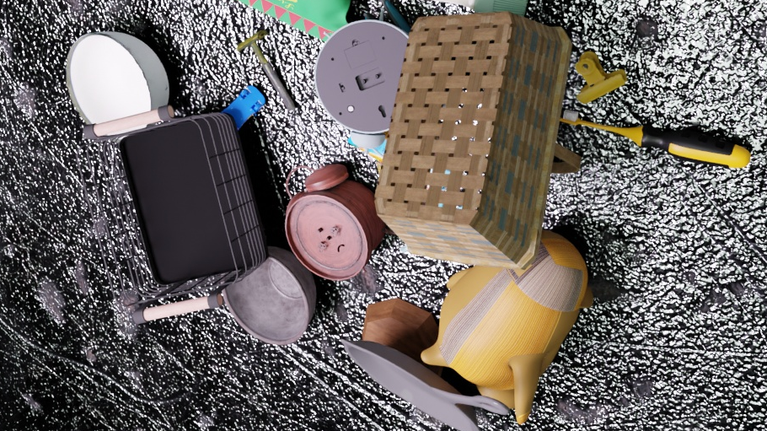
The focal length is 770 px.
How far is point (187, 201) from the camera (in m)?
0.89
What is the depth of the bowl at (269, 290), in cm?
107.6
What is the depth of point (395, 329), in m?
1.03
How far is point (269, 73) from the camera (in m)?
0.97
